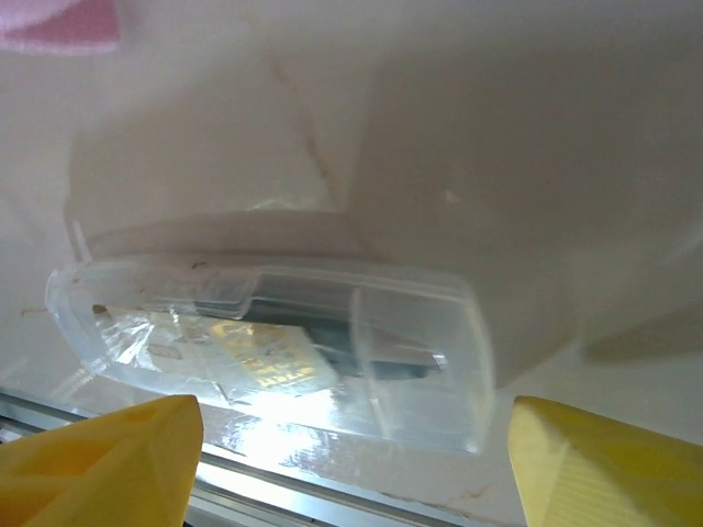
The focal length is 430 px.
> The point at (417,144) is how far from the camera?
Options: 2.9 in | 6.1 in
2.9 in
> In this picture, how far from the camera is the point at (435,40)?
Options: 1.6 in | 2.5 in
2.5 in
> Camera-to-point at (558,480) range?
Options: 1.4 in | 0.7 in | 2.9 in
2.9 in
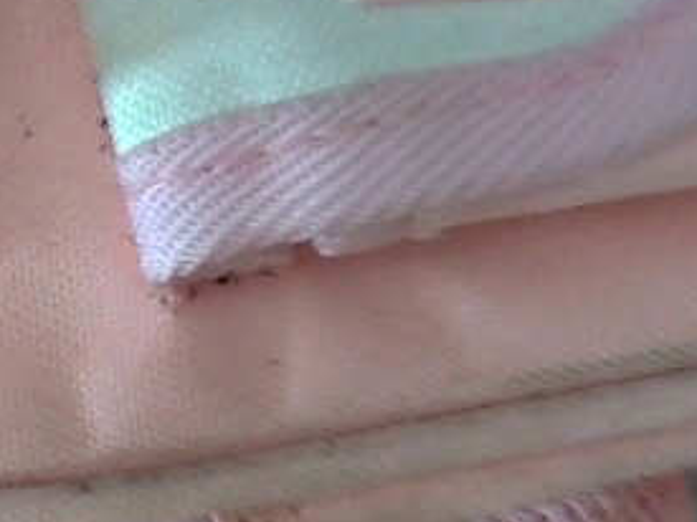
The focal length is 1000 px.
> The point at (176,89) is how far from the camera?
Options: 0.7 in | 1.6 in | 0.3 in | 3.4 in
3.4 in
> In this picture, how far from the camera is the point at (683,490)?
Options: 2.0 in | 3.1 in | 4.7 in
4.7 in
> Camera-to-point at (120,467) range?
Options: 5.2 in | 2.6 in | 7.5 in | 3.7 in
3.7 in
